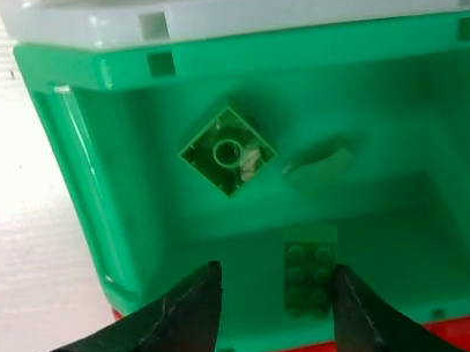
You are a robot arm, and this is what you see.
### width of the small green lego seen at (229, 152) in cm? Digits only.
3.1

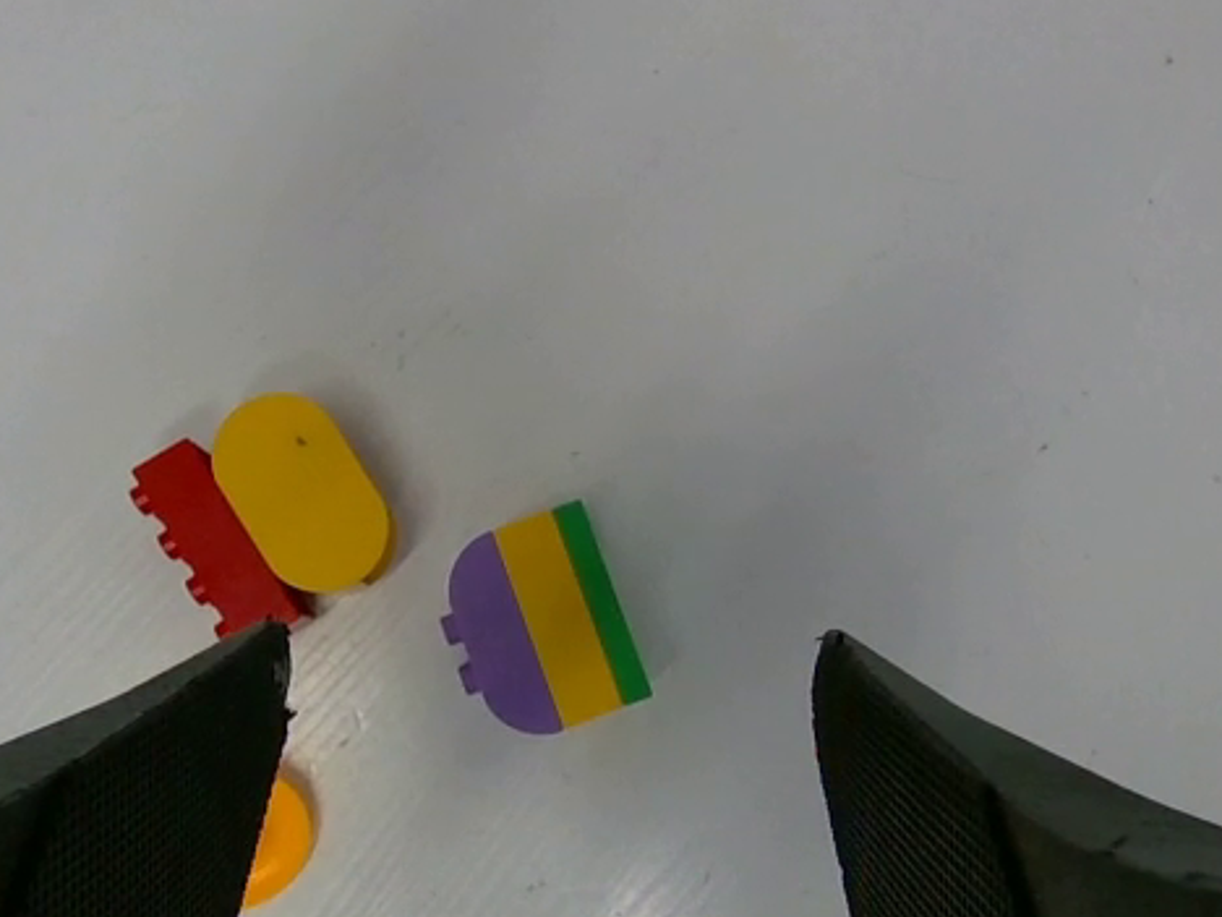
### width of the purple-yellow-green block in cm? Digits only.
4.8

